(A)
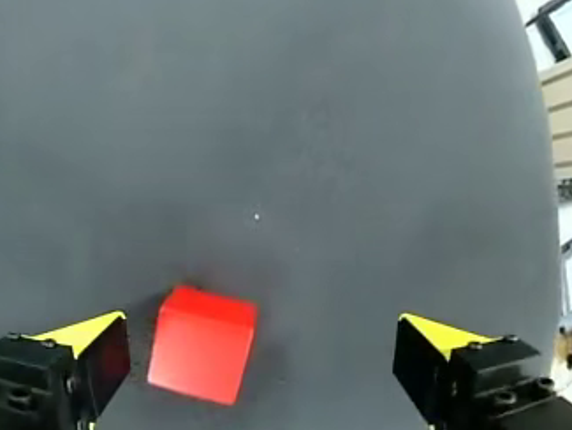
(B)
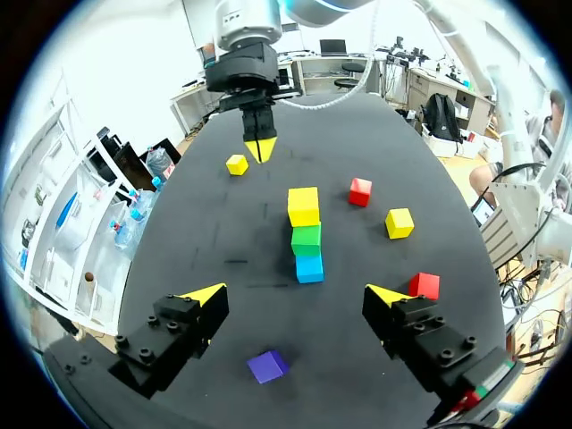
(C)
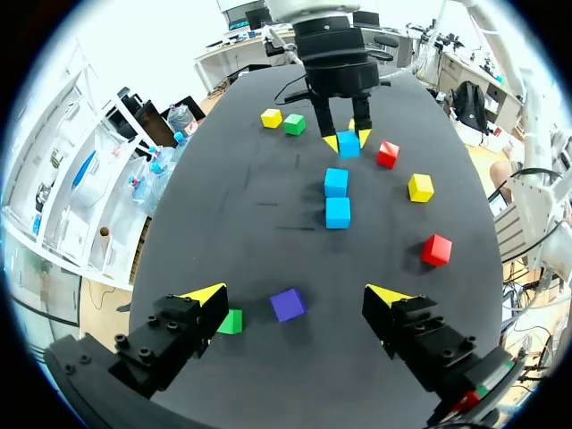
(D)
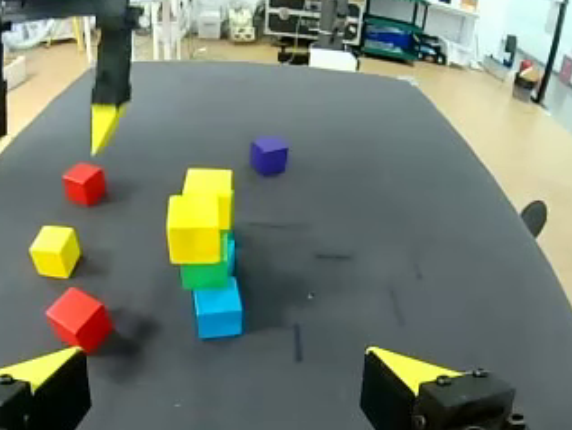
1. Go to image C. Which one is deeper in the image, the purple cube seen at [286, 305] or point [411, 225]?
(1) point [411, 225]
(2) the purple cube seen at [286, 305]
(1) point [411, 225]
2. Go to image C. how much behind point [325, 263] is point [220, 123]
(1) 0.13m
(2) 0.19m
(2) 0.19m
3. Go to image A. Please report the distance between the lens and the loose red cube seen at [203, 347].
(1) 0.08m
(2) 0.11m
(2) 0.11m
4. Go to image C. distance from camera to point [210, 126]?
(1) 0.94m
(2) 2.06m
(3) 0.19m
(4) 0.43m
(4) 0.43m
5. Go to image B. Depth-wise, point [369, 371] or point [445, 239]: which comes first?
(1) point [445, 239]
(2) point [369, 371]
(2) point [369, 371]
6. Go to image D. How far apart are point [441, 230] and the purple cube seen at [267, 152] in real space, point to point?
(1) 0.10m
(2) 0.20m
(2) 0.20m
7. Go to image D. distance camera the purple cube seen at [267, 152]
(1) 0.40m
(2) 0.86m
(1) 0.40m
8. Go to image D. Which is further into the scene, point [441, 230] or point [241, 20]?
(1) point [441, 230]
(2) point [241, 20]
(2) point [241, 20]
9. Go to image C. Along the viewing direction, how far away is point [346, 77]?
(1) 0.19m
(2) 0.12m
(2) 0.12m
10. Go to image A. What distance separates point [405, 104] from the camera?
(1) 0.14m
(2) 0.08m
(1) 0.14m
